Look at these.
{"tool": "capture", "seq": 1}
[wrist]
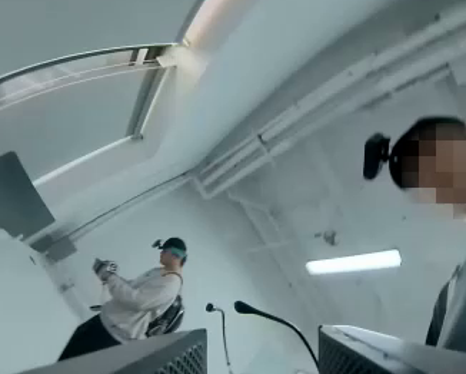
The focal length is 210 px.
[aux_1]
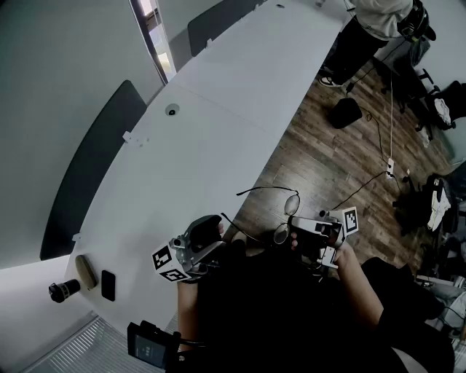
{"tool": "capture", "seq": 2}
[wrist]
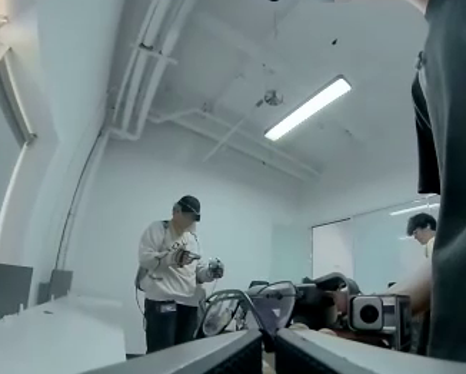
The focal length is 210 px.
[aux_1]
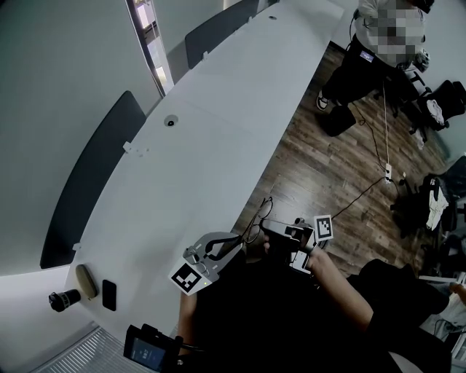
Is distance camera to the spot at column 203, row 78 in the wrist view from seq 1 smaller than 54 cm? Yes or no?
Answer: no
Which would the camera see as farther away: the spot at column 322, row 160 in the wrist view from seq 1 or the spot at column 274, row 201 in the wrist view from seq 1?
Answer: the spot at column 274, row 201 in the wrist view from seq 1
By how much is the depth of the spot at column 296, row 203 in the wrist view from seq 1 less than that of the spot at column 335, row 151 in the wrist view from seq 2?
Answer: 55 cm
